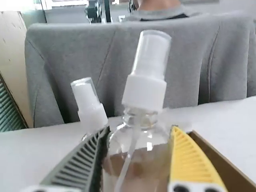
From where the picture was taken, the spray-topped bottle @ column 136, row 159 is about 10 centimetres away.
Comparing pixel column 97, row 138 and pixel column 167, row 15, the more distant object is pixel column 167, row 15.
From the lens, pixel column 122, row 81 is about 35 centimetres away.
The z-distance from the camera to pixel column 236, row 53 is 39 centimetres.
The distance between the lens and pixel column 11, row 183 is 24 centimetres.
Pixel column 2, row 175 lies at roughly 26 centimetres from the camera.
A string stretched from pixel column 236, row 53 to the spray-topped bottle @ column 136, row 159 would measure 39 centimetres.
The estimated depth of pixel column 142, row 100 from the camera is 10 centimetres.
